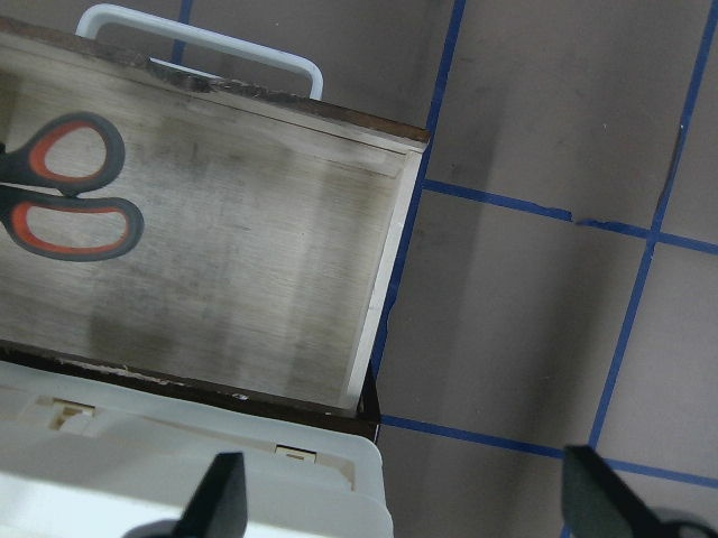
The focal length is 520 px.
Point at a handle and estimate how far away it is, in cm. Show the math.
Position in the image: (16, 201)
Edges: (66, 260), (72, 199)
Size in pixels = sqrt((72 - 66)^2 + (260 - 199)^2) = 61 px
Real size: about 4.5 cm
Distance from the camera = focal length * real size / size in pixels = 520 * 4.5 / 61 = 38.4 cm
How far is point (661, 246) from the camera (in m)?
0.515
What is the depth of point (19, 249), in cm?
37.6
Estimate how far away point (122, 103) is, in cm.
36.6
